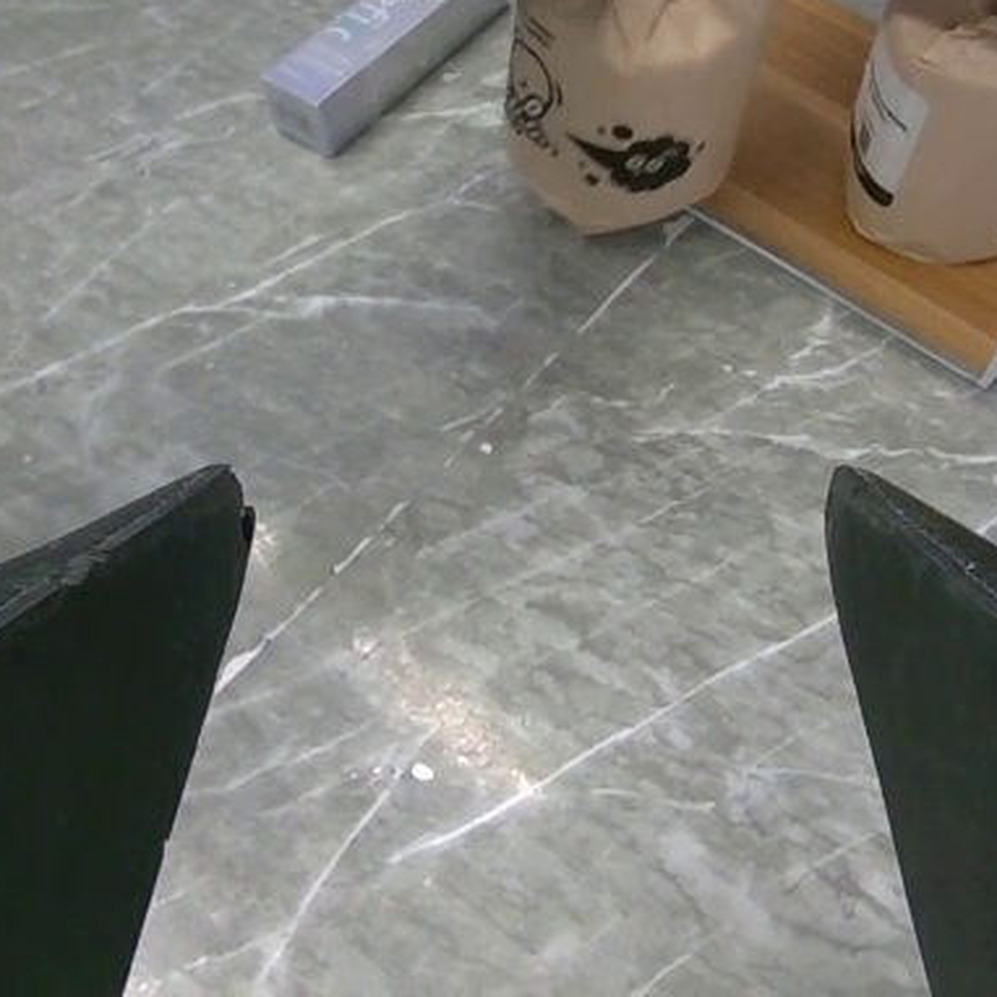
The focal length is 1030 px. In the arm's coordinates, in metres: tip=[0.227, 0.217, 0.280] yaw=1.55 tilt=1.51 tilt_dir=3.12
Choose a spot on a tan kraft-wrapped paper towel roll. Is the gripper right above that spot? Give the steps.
Tan kraft-wrapped paper towel roll: pixel (632, 76)
Spot straight below the gripper: (574, 860)
Offset right in the picture ≈ 0.027 m
Offset up in the picture ≈ 0.285 m
Picture right, in the arm's axes = (cos(yaw), sin(yaw)) = (cos(1.55), sin(1.55)) = (0.021, 1.000)
Picture up, in the arm's axes = (-sin(yaw), cos(yaw)) = (-1.000, 0.021)
Move = offset right * picture right + offset up * picture up = 0.027 * (0.021, 1.000) + 0.285 * (-1.000, 0.021) = (-0.284, 0.033) m
Target = tip + move = (0.227, 0.217) + (-0.284, 0.033) = (-0.057, 0.250) m
Distance to move = sqrt((-0.284)^2 + 0.033^2) = 0.286 m
Lined up (within 0.02 m)? 0.286 >= 0.02, so no
